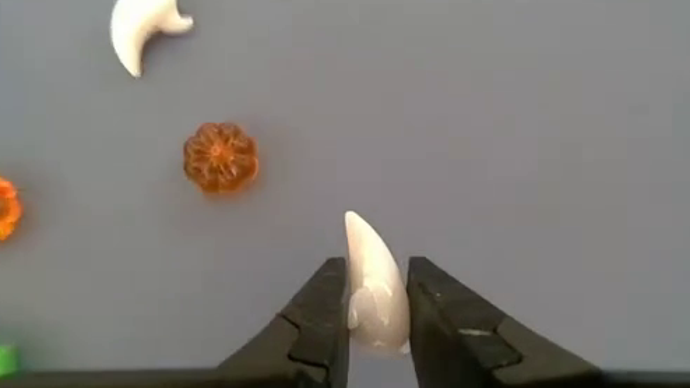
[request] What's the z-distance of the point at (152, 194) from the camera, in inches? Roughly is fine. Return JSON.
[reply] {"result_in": 6}
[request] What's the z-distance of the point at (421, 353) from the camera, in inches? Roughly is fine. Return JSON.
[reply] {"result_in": 4}
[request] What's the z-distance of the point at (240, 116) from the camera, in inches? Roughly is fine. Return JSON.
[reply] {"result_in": 6}
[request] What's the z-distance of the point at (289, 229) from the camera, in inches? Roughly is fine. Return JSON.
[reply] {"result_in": 6}
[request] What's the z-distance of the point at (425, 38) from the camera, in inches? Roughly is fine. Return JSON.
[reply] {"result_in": 6}
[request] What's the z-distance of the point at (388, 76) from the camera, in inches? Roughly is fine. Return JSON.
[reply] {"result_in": 6}
